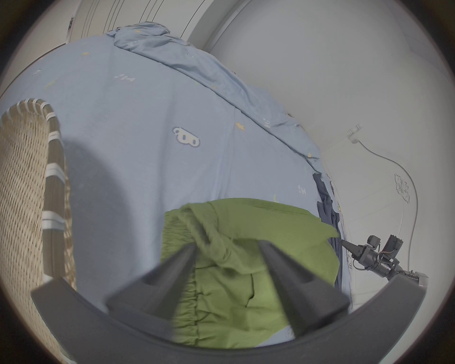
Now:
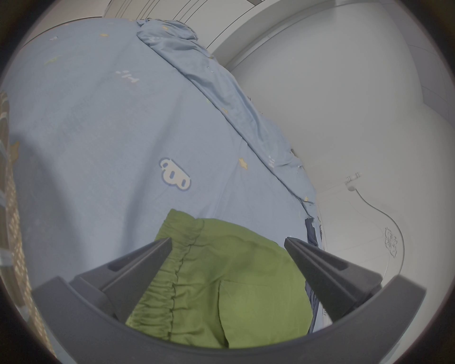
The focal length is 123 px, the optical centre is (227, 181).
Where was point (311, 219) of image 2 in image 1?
[318, 174]
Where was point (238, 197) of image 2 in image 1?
[241, 151]
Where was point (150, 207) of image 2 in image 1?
[173, 159]
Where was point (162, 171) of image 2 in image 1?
[176, 135]
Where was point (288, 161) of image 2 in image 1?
[283, 120]
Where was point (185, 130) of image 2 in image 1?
[185, 107]
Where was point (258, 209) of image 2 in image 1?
[261, 160]
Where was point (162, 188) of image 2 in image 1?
[179, 146]
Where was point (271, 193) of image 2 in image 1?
[272, 149]
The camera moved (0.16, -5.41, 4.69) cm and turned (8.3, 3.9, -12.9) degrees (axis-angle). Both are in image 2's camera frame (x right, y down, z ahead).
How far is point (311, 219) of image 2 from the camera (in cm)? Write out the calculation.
Same point in image 1: (318, 174)
Lens distortion: too large to triangulate
Depth ≈ 64.9 cm
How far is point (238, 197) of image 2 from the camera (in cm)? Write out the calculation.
Same point in image 1: (241, 151)
Lens distortion: small
Without the rotation = (241, 151) rotated by (-8.3, -3.9, 12.9) degrees = (237, 172)
Parallax in y = 172 - 197 = -25 px
Pixels from centre = 172 - 181 = -9 px
Depth = (focal length * move down - pixels from centre * move ahead) / parallax = (123 * (-5.41) - (-9) * 4.69) / (-25) = (-665.43 - (-42.21)) / (-25) = -623.22 / (-25) = 24.9 cm
